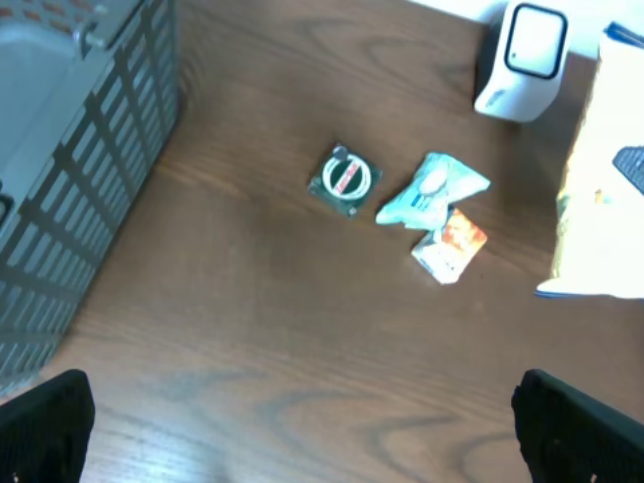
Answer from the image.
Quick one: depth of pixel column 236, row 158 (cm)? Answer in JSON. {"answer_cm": 50.3}
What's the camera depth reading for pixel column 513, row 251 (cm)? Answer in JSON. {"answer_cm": 54.2}
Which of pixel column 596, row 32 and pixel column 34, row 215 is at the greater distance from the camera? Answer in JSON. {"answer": "pixel column 596, row 32"}
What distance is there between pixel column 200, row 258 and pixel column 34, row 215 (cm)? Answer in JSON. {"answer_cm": 23.8}
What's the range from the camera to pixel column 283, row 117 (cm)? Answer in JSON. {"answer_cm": 52.8}
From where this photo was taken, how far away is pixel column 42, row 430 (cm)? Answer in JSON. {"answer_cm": 7.8}
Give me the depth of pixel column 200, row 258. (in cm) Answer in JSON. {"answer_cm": 46.7}
